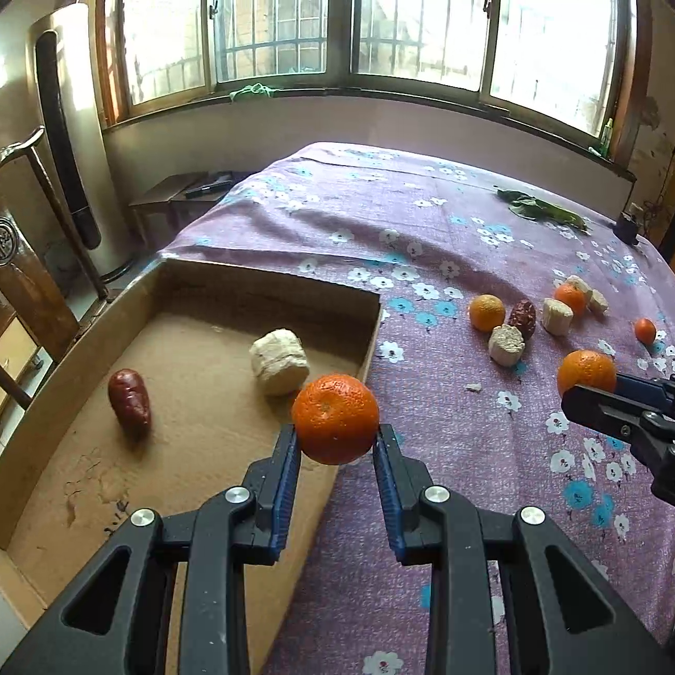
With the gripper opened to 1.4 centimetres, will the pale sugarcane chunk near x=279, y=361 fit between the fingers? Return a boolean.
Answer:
false
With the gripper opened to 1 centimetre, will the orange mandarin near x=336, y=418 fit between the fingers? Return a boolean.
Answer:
false
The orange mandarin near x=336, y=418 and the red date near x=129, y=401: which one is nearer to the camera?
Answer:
orange mandarin
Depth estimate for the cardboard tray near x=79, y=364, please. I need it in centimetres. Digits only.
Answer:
18.6
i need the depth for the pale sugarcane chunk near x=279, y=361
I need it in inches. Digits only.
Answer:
7.5
